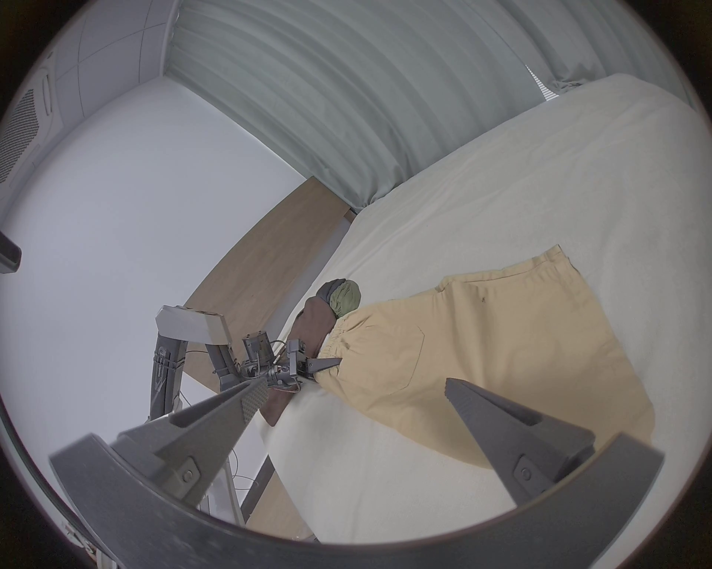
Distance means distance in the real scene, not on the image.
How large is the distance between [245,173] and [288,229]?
0.546 meters

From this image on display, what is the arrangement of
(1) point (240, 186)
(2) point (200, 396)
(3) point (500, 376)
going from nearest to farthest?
1. (3) point (500, 376)
2. (2) point (200, 396)
3. (1) point (240, 186)

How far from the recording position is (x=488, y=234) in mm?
323

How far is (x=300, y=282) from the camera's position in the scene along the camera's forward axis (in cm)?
110.9

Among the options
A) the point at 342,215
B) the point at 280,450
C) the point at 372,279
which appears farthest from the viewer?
the point at 342,215

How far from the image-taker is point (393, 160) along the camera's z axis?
1036 millimetres

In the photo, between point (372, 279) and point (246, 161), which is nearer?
point (372, 279)

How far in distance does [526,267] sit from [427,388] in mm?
226

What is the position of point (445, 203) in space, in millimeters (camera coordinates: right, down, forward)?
(281, -253, 533)

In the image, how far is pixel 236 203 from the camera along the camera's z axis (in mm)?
1034

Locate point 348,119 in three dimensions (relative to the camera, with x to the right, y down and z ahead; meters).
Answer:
(-0.038, -0.994, 0.929)

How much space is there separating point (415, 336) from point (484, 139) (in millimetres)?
966

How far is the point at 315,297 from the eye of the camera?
690mm

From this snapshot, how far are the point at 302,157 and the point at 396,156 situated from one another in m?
0.688

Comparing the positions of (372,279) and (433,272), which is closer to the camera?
(433,272)

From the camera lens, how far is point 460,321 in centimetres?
23.1

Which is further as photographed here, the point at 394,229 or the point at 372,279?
the point at 394,229

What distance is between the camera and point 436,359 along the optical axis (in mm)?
260

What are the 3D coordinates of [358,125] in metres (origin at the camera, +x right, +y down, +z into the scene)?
(0.021, -0.948, 0.932)

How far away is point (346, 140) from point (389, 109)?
341 millimetres

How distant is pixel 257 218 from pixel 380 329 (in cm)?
110.6

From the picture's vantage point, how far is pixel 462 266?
0.334m

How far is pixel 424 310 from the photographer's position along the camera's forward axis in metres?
0.308
